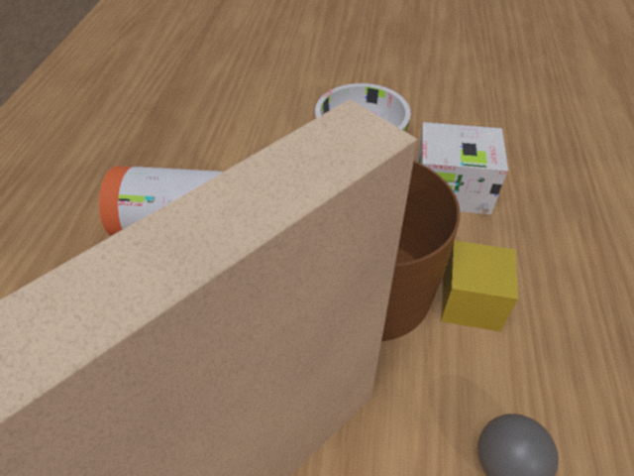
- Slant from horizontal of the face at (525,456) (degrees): 23
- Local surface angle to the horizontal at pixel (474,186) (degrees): 89
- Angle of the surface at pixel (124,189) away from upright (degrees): 66
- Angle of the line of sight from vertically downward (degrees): 40
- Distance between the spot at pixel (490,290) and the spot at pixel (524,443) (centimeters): 9.9
